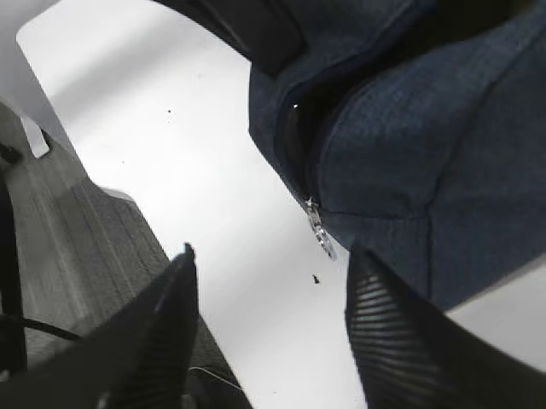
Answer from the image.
### What's the lateral misalignment of the bag near column 398, row 121 relative to the jaws?
1. 48 millimetres to the right
2. 48 millimetres to the left
1

### Teleop question: on the wrist feed, do I drive up or down to aim at the bag near column 398, row 121?
1. down
2. up
2

### What's the camera's distance to the bag near column 398, row 121?
1. 106 millimetres
2. 154 millimetres
2

